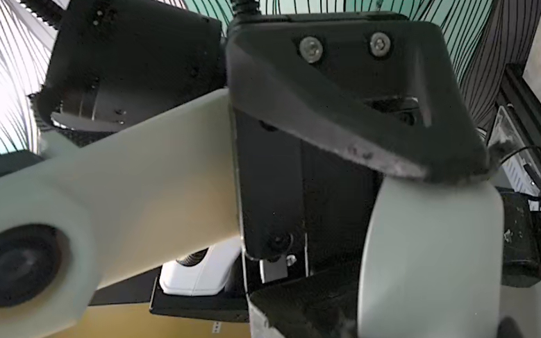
What's the camera's distance to the point at (374, 121)? Measure in millimeters. Answer: 101
which of the point at (80, 85) and the point at (245, 113) does the camera see from farther away Answer: point at (80, 85)
what is distance between the point at (153, 142) and the point at (374, 121)
Measure in millimeters. Answer: 81
